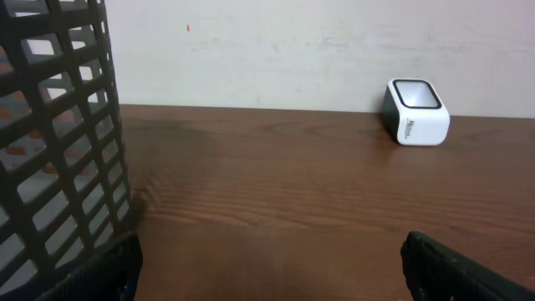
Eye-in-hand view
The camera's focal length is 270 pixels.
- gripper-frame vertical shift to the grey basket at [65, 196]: 3.6 centimeters down
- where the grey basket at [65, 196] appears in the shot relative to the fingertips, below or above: above
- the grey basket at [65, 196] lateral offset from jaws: 13.9 centimeters to the left
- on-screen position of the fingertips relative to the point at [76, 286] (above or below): above
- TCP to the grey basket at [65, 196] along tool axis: 8.1 centimeters
